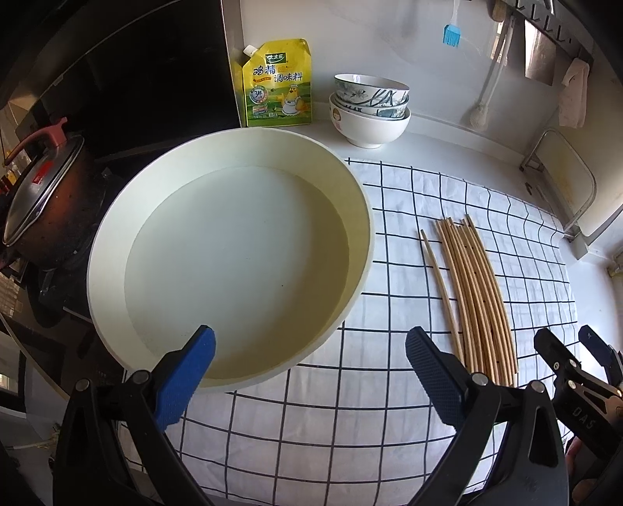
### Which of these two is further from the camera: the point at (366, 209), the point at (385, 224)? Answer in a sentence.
The more distant is the point at (385, 224).

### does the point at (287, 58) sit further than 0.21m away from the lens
yes

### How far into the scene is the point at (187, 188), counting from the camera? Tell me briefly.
Approximately 0.280m.

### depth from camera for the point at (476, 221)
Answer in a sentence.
It's 0.295m away.

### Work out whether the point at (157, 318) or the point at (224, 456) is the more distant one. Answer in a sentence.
It would be the point at (157, 318).

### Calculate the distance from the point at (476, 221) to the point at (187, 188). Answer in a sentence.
My estimate is 0.418m.

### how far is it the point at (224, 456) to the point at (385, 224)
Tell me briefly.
Around 0.312m, point to point.

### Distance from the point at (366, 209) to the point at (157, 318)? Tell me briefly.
Around 0.224m.

